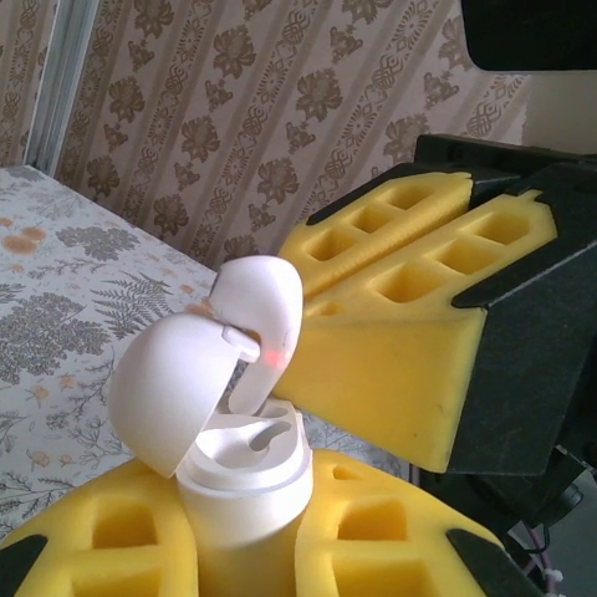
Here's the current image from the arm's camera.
How long does the lid @ <173, 373> measure from end to end?

Roughly 2.4 centimetres

